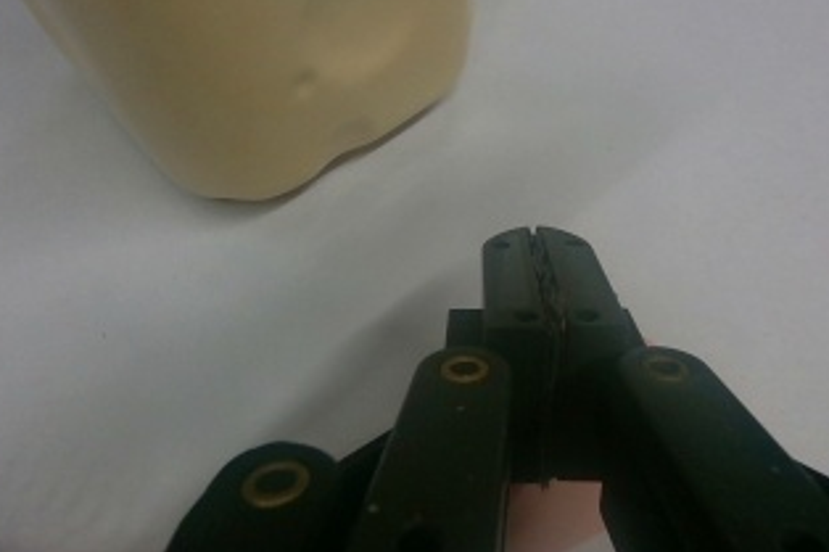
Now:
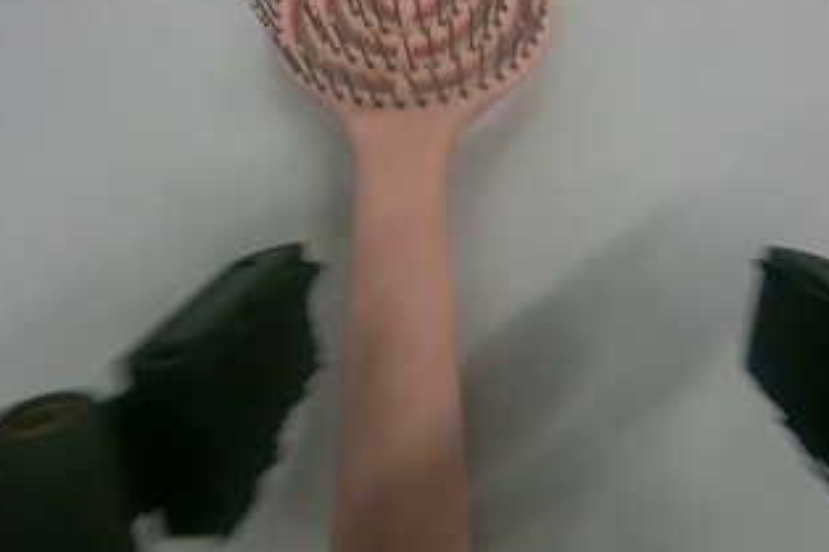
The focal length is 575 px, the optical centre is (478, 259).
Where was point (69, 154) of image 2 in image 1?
out of view
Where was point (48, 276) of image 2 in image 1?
out of view
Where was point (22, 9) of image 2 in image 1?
out of view
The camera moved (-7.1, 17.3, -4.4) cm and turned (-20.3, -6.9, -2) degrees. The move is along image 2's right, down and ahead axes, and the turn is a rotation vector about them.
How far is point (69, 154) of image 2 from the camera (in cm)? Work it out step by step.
Match in image 1: out of view, so can't triangulate
Depth ≈ 15.1 cm
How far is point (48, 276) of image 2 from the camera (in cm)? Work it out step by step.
Match in image 1: out of view, so can't triangulate
Depth ≈ 14.7 cm
